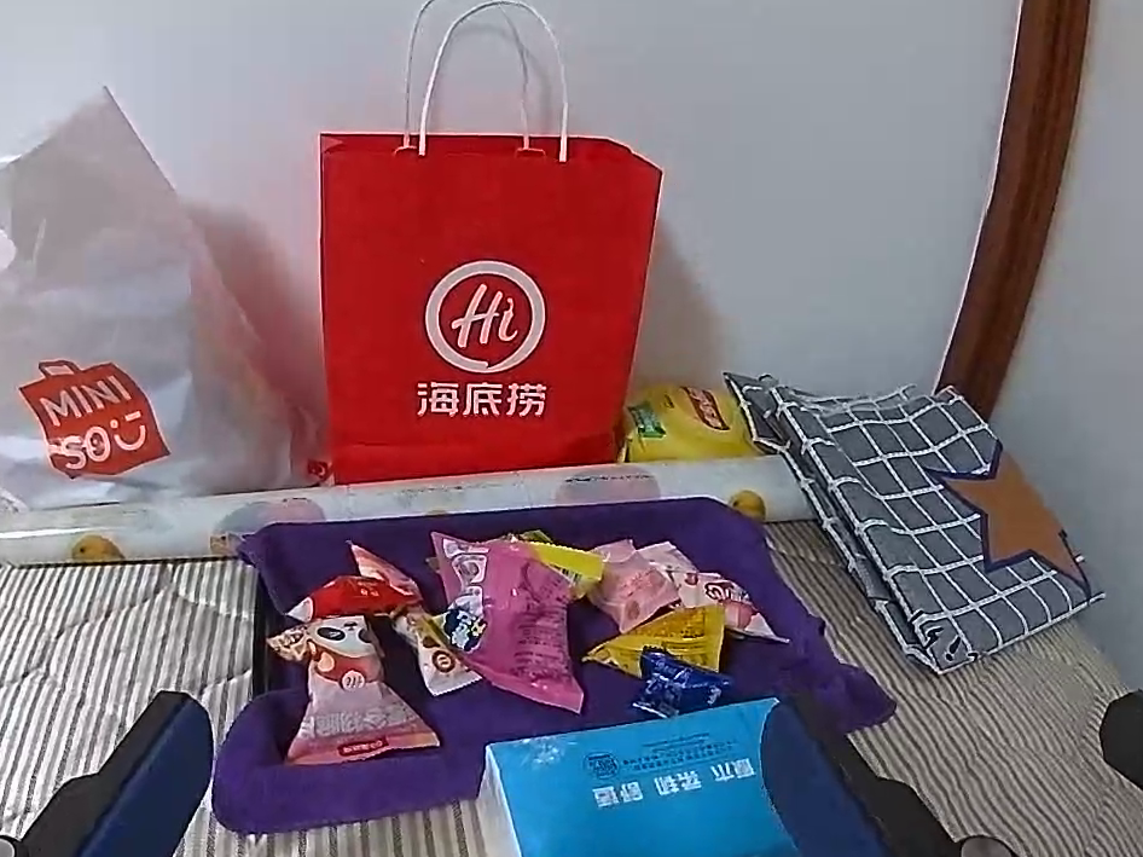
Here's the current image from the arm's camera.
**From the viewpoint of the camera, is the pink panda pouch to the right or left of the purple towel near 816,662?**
left

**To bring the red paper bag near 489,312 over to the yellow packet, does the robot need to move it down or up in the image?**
down

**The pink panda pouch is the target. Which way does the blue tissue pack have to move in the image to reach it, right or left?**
left

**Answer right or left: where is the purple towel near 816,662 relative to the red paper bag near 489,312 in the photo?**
right

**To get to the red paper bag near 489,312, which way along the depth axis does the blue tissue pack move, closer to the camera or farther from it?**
farther

